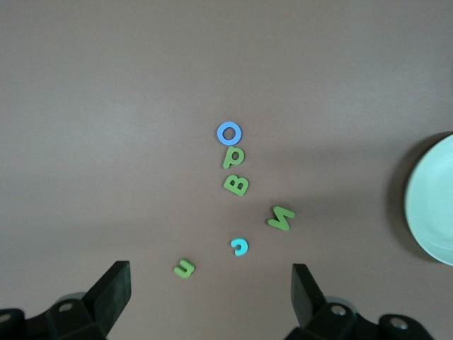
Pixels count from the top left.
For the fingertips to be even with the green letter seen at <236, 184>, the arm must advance 229 mm.
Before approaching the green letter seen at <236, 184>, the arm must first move 21 mm right and 26 mm up.
